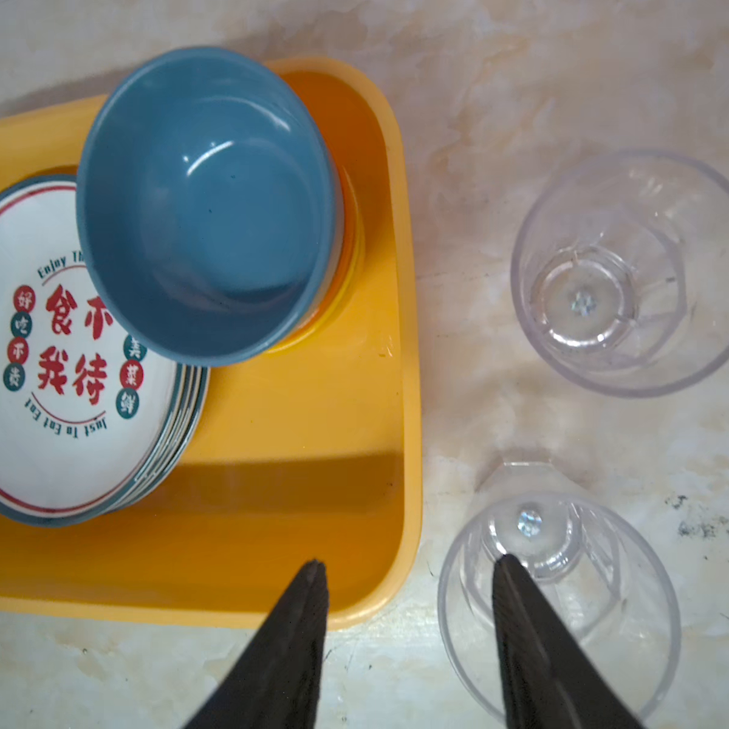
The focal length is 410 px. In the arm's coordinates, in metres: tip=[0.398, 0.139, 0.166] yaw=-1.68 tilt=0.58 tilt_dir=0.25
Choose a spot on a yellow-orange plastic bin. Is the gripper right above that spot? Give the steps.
Yellow-orange plastic bin: pixel (293, 484)
Going straight down, the gripper lands at: (462, 457)
Error right in the image ≈ -0.108 m
Error up in the image ≈ -0.019 m
Image right, in the arm's axes = (cos(yaw), sin(yaw)) = (cos(-1.68), sin(-1.68)) = (-0.109, -0.994)
Image up, in the arm's axes = (-sin(yaw), cos(yaw)) = (0.994, -0.109)
Move = error right × image right + error up × image up = -0.108 × (-0.109, -0.994) + (-0.019) × (0.994, -0.109) = (-0.007, 0.109) m
Goal = tip + move = (0.398, 0.139) + (-0.007, 0.109) = (0.391, 0.248) m
Length of the move = √((-0.007)² + 0.109²) = 0.109 m
Lined up (within 0.02 m)? 0.109 ≥ 0.02, so no
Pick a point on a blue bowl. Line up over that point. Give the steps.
Blue bowl: pixel (208, 183)
Going straight down, the gripper lands at: (462, 457)
Error right in the image ≈ -0.115 m
Error up in the image ≈ 0.133 m
Image right, in the arm's axes = (cos(yaw), sin(yaw)) = (cos(-1.68), sin(-1.68)) = (-0.109, -0.994)
Image up, in the arm's axes = (-sin(yaw), cos(yaw)) = (0.994, -0.109)
Move = error right × image right + error up × image up = -0.115 × (-0.109, -0.994) + 0.133 × (0.994, -0.109) = (0.145, 0.100) m
Goal = tip + move = (0.398, 0.139) + (0.145, 0.100) = (0.543, 0.239) m
Length of the move = √(0.145² + 0.100²) = 0.176 m
Lined up before moving (within 0.02 m)? 0.176 ≥ 0.02, so no
